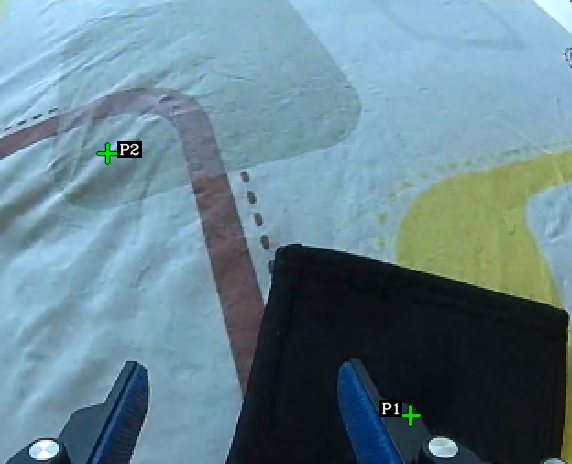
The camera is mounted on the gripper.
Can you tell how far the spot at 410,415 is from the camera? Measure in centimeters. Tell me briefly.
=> Roughly 9.1 centimetres.
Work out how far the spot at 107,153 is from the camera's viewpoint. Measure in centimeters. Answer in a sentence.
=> The spot at 107,153 sits about 19.9 centimetres away.
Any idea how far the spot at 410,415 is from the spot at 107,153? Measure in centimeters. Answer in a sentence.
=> That's roughly 18.7 centimetres.
